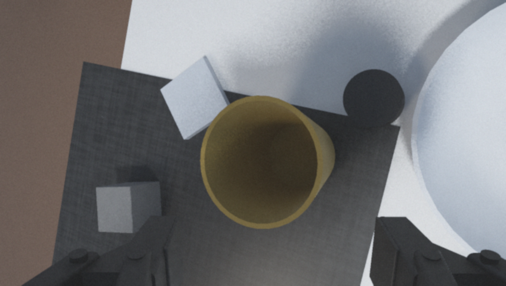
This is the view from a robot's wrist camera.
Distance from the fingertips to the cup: 175mm.
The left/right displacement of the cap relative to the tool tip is 71mm right.
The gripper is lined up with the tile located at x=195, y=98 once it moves 59mm left and 5mm up.
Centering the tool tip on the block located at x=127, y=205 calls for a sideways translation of 115mm left.
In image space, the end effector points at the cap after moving up.
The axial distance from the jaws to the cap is 139mm.
